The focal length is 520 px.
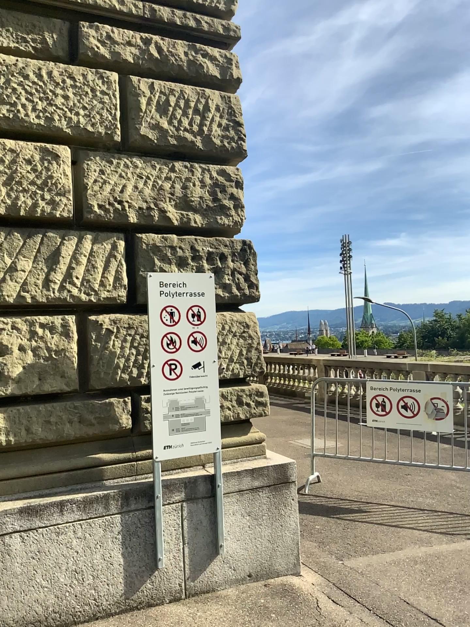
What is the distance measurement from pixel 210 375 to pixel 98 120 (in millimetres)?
1719

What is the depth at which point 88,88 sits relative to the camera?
321cm

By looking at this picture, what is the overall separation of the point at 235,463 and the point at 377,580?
1.16 meters

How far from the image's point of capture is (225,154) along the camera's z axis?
141 inches

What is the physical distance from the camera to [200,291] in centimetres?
320

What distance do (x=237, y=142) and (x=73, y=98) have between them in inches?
42.9

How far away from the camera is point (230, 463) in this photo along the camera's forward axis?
3.38 metres

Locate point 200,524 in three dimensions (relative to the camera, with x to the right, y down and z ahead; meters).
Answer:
(-0.20, 1.30, 3.13)

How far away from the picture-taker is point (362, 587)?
10.6ft

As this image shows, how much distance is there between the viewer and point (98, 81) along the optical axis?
3232mm

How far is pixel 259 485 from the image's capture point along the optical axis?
11.0 feet

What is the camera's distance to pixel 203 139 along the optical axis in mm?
3502

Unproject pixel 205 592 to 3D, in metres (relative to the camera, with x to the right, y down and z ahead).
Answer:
(-0.17, 1.73, 3.16)

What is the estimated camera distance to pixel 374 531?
4105 millimetres

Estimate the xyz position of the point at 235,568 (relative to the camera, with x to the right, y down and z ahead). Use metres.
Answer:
(0.01, 1.62, 3.23)
